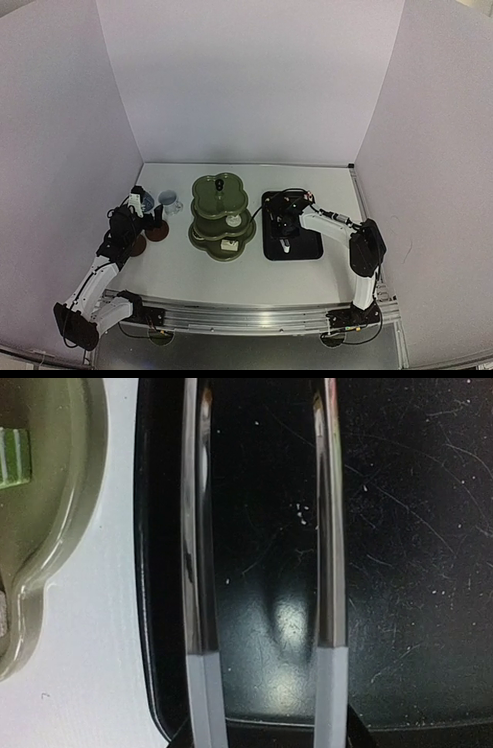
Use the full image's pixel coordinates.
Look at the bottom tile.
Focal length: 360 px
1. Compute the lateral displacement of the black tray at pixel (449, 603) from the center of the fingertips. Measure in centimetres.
right: 8.6 centimetres
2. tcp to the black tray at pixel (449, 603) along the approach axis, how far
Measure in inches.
2.6 inches
